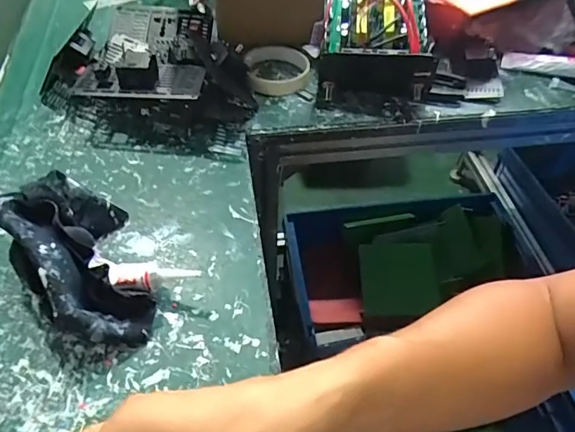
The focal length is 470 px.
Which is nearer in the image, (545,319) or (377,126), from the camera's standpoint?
(545,319)

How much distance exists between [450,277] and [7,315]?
2.945ft

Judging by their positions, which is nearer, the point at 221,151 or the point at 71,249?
the point at 71,249

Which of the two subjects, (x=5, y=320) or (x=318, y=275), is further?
(x=318, y=275)

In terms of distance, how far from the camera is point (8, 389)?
0.33m

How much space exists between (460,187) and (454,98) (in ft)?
3.33

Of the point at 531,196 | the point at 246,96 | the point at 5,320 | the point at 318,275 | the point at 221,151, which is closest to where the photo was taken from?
the point at 5,320

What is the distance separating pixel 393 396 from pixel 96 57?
1.760 ft

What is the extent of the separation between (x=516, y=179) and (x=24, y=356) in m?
1.18

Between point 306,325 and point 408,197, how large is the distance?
74.5 cm

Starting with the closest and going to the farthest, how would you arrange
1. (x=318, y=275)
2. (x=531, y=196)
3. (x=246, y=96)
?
(x=246, y=96) < (x=318, y=275) < (x=531, y=196)

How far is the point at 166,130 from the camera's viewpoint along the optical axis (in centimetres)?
51.8

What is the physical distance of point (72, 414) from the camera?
1.053 feet

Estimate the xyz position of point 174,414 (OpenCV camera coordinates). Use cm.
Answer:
(-5.1, 9.0, 21.3)

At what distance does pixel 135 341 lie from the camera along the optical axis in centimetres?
35.3

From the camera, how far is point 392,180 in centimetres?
144.6

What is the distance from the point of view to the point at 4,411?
0.32 m

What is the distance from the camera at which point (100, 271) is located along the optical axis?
0.35m

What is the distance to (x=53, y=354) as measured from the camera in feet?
1.14

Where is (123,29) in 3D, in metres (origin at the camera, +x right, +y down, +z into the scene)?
(-0.215, -0.244, 0.610)

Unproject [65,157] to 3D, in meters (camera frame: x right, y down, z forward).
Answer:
(-0.229, -0.060, 0.482)

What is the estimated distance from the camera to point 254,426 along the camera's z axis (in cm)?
21.1

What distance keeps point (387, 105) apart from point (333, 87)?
69 millimetres
